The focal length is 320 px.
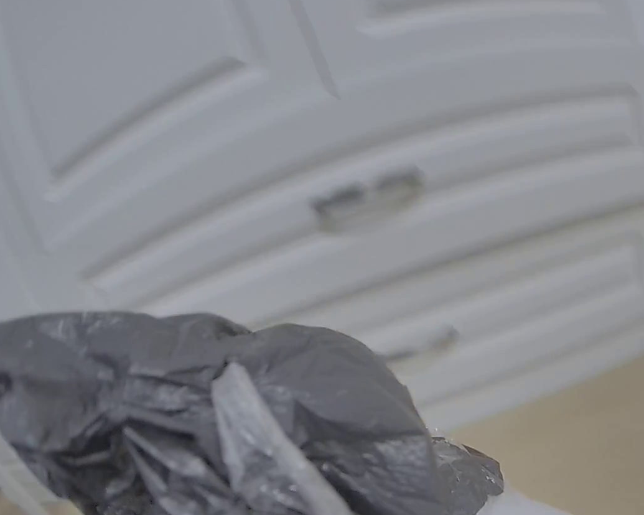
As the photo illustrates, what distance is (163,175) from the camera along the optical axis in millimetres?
324

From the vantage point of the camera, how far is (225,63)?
30.4 centimetres

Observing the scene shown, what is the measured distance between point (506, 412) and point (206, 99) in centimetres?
55.3

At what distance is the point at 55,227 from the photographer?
1.133 ft

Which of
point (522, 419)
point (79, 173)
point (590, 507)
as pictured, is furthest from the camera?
point (522, 419)

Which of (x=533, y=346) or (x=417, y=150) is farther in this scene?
(x=533, y=346)

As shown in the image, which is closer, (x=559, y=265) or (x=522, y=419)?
(x=559, y=265)

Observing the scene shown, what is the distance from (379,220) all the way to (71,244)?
0.36 metres

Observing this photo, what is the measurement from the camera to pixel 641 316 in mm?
347

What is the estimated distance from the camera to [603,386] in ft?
1.16

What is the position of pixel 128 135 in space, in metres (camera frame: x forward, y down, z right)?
(0.321, -0.139, -0.207)

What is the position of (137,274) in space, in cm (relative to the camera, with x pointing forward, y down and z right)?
(34.8, 1.2, -21.3)

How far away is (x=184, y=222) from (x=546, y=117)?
39.1cm

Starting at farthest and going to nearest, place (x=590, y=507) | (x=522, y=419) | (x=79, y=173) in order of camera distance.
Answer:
(x=522, y=419)
(x=79, y=173)
(x=590, y=507)

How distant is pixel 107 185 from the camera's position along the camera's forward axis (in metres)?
0.33

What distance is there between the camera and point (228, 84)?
12.15 inches

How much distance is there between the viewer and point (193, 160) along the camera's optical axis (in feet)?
1.05

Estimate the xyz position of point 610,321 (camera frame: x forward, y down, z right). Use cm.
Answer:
(35.0, 7.0, 41.0)

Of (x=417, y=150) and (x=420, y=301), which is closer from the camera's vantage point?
(x=417, y=150)

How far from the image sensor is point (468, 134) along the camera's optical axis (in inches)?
11.73

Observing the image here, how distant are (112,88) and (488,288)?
1.557 ft

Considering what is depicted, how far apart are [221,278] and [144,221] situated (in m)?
0.11

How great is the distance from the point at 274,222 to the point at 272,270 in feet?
0.17
